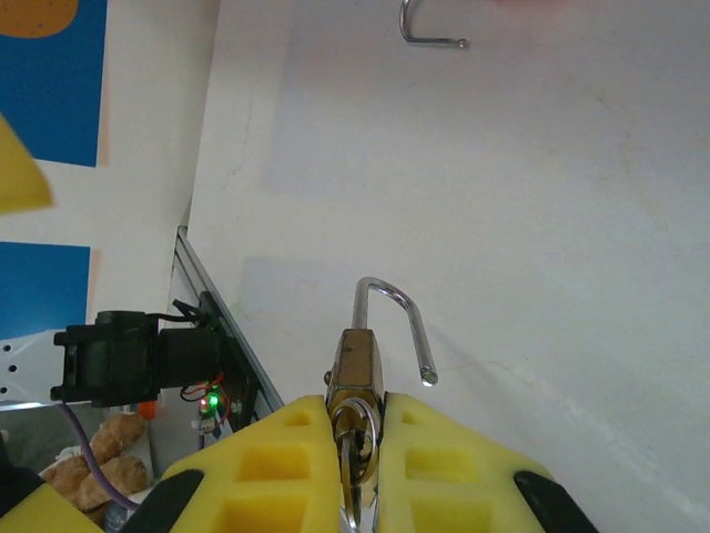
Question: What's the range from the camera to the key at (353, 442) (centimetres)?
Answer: Around 8.0cm.

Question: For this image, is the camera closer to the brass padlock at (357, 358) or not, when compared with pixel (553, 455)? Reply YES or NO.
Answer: YES.

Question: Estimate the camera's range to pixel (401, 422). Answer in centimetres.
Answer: Around 8.0cm.

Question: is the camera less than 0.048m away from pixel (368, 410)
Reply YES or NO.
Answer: NO.

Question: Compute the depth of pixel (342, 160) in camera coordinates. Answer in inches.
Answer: Around 11.6in.

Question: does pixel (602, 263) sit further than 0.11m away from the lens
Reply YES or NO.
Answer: YES.

